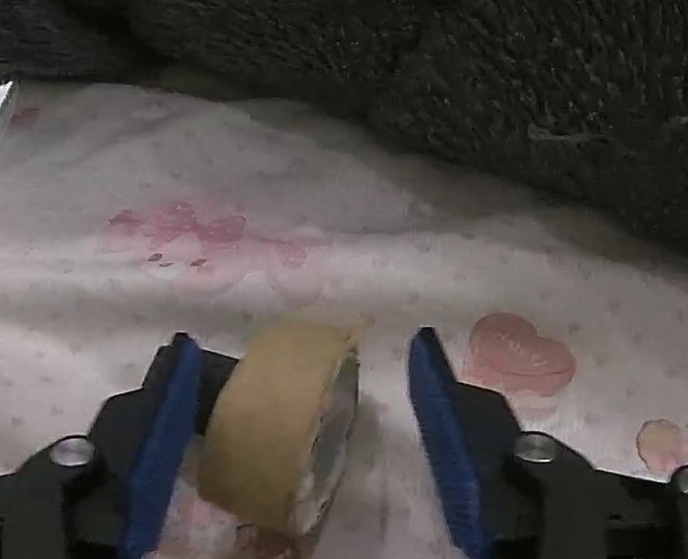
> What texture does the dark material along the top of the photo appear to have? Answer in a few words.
Fuzzy and plush
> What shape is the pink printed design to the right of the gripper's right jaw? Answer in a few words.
A heart
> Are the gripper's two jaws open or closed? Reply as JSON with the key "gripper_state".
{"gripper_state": "open"}
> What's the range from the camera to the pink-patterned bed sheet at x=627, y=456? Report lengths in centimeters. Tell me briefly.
About 12.5cm from the camera.
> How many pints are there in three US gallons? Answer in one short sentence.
There are 24 pints in three US gallons.
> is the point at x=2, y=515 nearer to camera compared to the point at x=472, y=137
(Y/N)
Y
